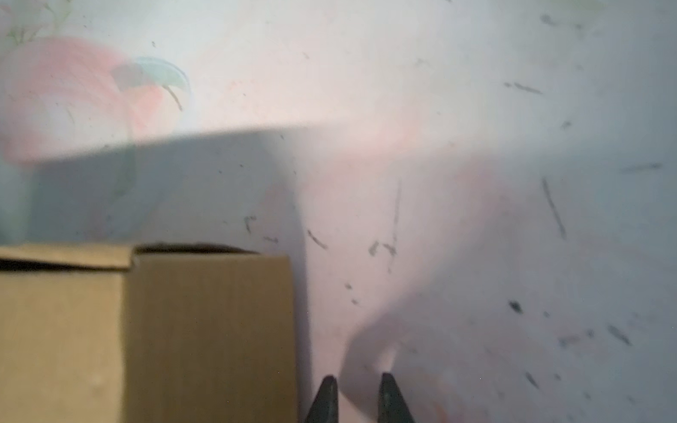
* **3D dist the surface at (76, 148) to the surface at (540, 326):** 0.227 meters
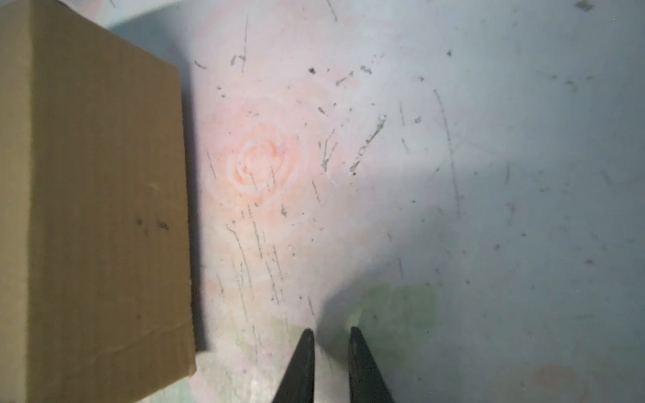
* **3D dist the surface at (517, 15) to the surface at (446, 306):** 0.113 meters
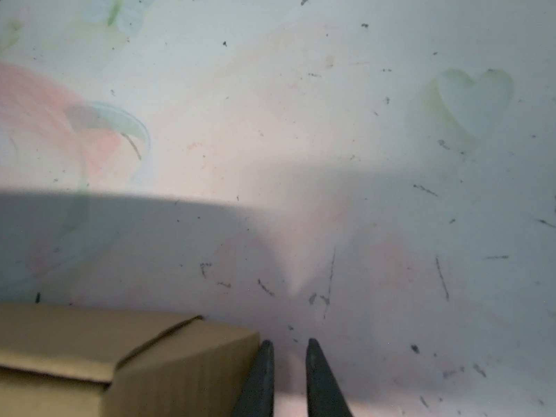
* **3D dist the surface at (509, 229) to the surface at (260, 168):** 0.117 meters
